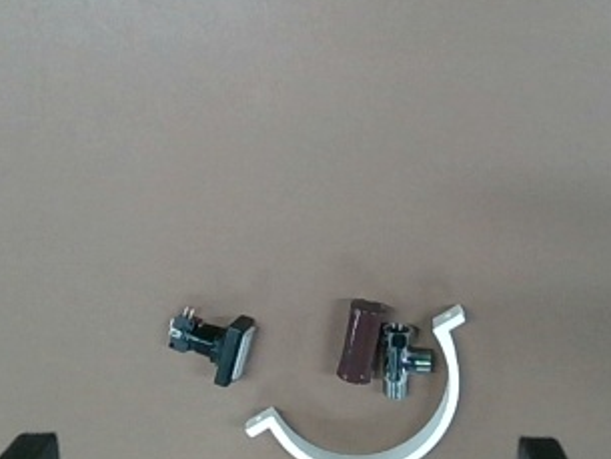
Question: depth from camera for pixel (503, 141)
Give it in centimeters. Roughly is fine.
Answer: Pixel (503, 141) sits about 59 centimeters away.

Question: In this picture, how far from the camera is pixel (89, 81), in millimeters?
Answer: Roughly 607 millimeters.

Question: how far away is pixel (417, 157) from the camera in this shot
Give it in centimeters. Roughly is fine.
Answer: Depth: 60 centimeters.

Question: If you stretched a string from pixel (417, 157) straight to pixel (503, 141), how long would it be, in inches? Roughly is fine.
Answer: I get 3 inches.

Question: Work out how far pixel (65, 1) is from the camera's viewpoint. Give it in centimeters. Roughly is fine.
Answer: It's roughly 60 centimeters from the lens.

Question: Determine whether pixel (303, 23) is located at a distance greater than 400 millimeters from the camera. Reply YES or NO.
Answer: YES

